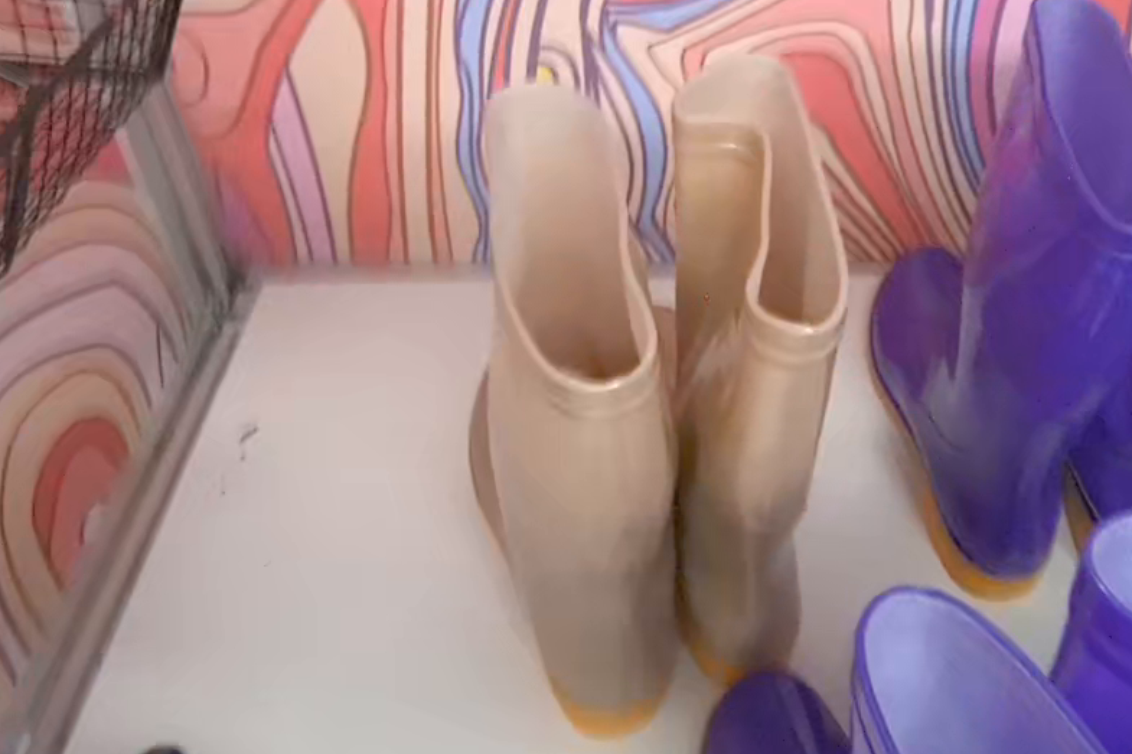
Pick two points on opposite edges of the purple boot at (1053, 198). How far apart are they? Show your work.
Real size ≈ 25.1 cm
Endpoints: (931, 501), (1121, 31)
Size in the image = √((1121 − 931)² + (501 − 31)²) = 507 px
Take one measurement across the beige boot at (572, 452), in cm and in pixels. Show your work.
Real size ≈ 28.7 cm
Endpoints: (572, 91), (572, 720)
Size in the image = 720 − 91 = 629 px
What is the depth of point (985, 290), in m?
0.45
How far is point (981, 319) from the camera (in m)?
0.45
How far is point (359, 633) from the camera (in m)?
0.52
